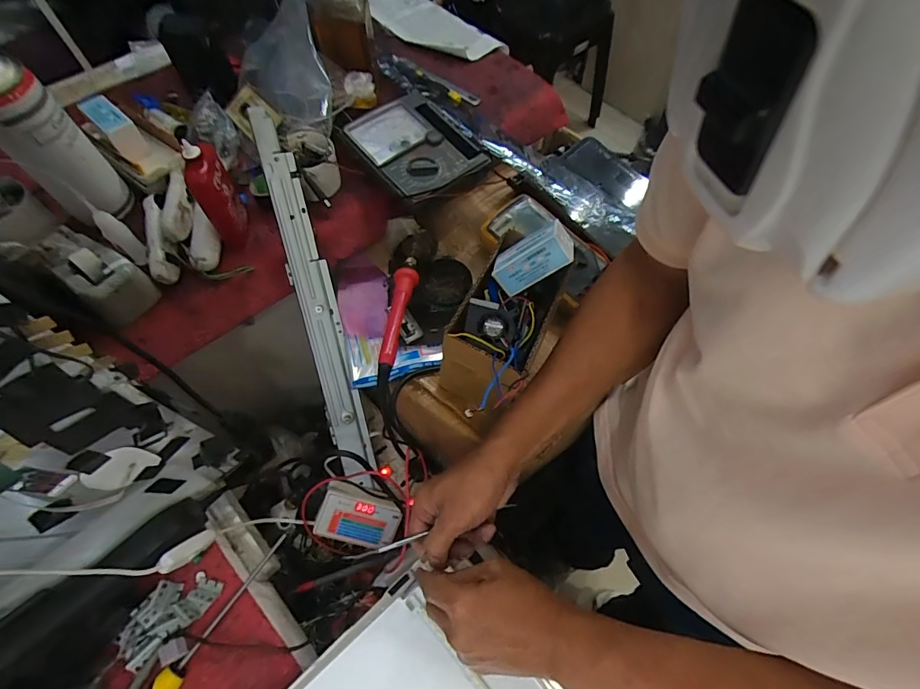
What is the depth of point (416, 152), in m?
0.54
